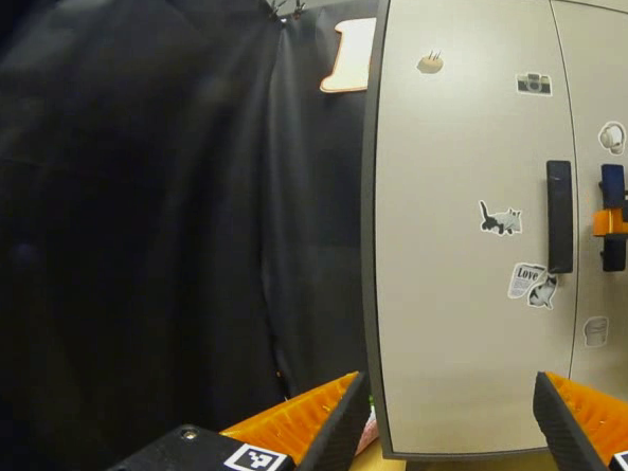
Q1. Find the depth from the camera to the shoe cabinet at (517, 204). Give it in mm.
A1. 325mm

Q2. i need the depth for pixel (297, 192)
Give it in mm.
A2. 881mm

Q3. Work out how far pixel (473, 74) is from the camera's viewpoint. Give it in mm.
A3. 343mm

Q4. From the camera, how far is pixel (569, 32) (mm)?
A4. 289mm

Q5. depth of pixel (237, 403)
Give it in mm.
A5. 724mm

